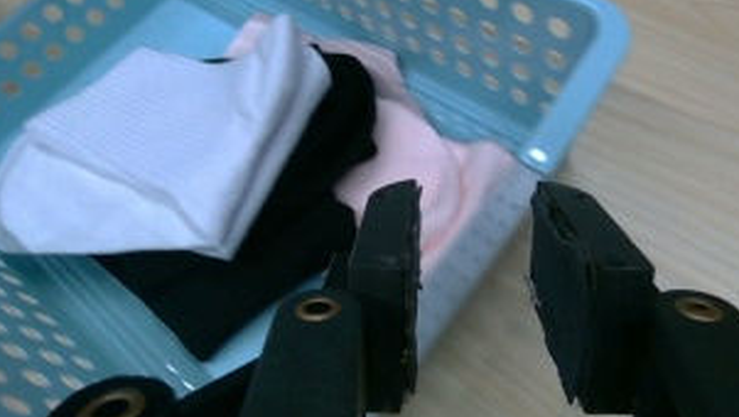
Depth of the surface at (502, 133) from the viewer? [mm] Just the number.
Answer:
243
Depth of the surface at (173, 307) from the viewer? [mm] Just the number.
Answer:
235
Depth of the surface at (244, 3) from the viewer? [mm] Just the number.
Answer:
324
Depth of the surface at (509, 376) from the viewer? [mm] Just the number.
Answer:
200
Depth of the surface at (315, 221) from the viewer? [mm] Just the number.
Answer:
225
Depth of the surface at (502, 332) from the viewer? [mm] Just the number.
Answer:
208
